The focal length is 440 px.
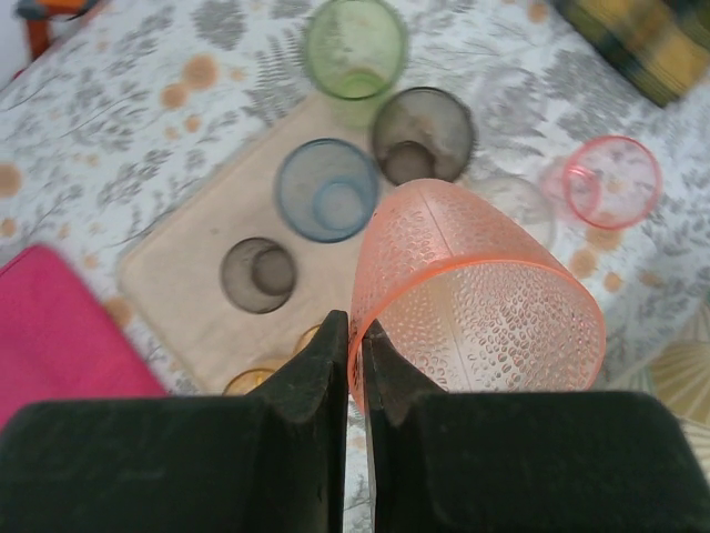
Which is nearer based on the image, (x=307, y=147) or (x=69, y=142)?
(x=307, y=147)

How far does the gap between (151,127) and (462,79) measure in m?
0.35

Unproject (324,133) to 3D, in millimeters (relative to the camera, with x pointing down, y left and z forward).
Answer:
(-148, 29, 481)

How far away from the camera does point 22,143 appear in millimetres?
501

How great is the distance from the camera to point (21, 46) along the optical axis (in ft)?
1.62

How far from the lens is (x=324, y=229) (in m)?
0.35

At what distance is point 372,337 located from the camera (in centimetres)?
11.7

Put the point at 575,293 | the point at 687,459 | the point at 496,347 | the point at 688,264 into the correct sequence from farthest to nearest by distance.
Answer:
the point at 688,264
the point at 496,347
the point at 575,293
the point at 687,459

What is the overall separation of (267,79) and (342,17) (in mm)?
168

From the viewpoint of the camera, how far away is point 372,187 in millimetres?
346

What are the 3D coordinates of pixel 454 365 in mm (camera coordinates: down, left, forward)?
(38, -40, 168)

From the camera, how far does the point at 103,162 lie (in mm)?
498

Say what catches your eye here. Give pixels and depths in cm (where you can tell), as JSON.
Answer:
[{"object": "salmon-pink dimpled glass", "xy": [477, 301]}, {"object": "dark grey glass", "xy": [422, 133]}, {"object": "green glass", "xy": [355, 47]}, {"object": "beige tray", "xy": [183, 238], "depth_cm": 49.5}]

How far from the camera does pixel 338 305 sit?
489 millimetres

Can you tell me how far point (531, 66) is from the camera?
47.0 centimetres

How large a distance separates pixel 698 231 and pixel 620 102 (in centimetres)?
16.4

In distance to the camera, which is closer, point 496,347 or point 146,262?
point 496,347

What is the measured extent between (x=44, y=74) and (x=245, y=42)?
237 mm
